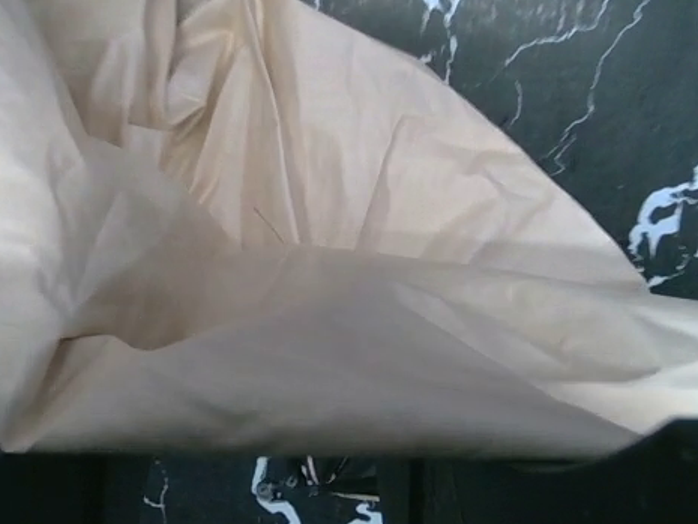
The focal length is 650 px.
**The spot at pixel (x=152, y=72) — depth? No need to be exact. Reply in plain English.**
Maybe 220 millimeters.

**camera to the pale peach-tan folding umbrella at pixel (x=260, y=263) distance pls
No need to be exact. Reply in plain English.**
Looks like 224 millimeters.

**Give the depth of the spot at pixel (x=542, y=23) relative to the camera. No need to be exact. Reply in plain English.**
About 235 millimeters from the camera.

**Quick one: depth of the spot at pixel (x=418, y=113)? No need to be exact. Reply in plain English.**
I'd say 237 millimeters.

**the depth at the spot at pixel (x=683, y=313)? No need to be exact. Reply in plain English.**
I'd say 242 millimeters.

